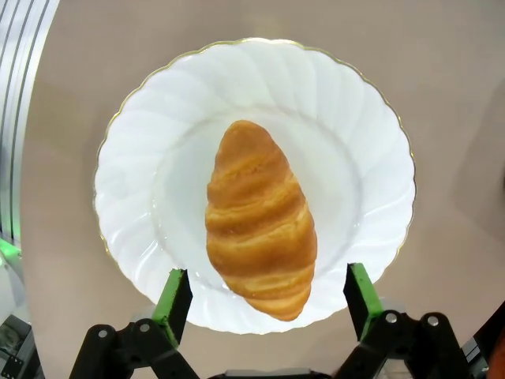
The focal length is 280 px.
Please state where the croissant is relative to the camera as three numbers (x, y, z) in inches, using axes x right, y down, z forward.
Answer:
[0.2, 0.5, 5.9]
